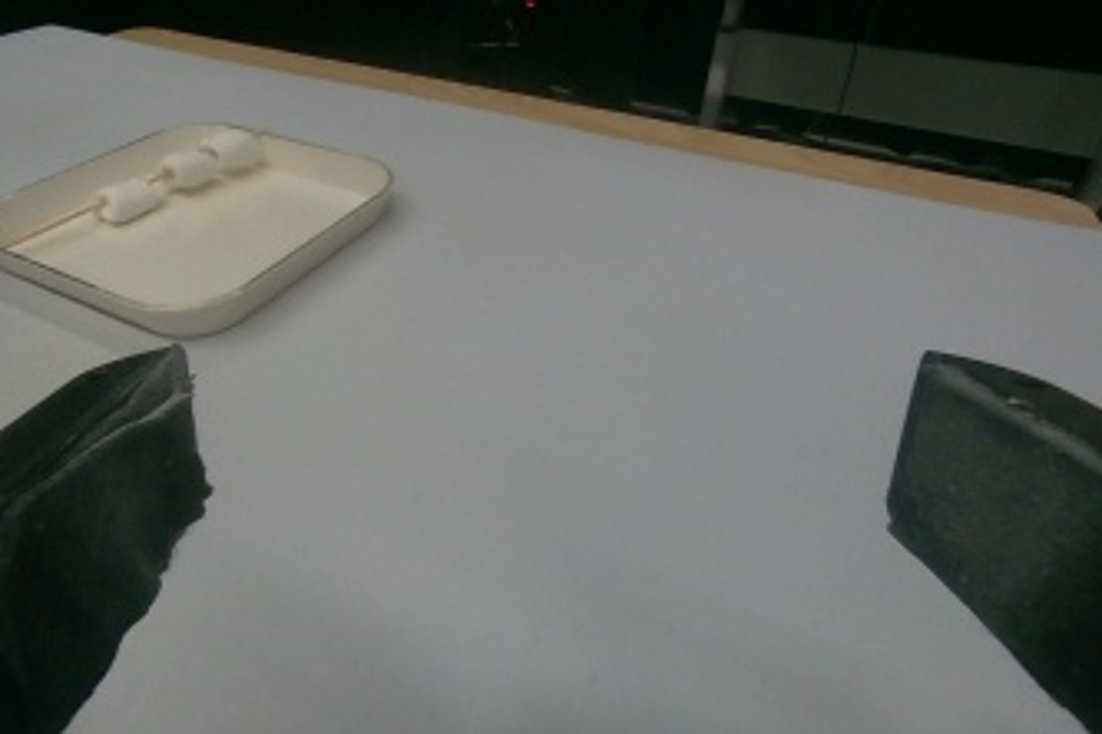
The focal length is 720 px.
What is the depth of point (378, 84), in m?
0.573
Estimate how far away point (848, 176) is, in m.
0.433
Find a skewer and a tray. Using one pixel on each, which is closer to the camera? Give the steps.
Skewer: pixel (167, 180), depth ~ 37.9 cm
Tray: pixel (266, 279), depth ~ 28.0 cm
Comparison: 28.0 < 37.9
Closer to the camera: tray
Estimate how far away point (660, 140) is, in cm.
49.0
